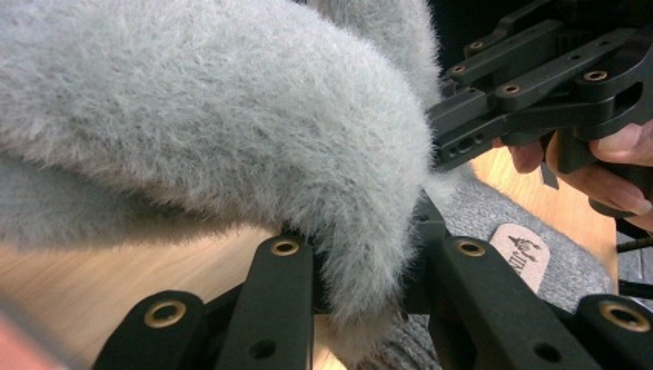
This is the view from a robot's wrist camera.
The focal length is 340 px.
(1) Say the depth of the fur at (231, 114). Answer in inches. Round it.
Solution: 3 in
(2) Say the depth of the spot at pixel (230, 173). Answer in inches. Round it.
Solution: 3 in
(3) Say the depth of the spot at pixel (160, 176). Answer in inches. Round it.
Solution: 3 in
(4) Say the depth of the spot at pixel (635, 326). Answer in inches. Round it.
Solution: 2 in
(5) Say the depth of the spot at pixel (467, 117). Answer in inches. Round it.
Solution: 5 in
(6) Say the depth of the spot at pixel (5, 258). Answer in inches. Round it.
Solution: 8 in
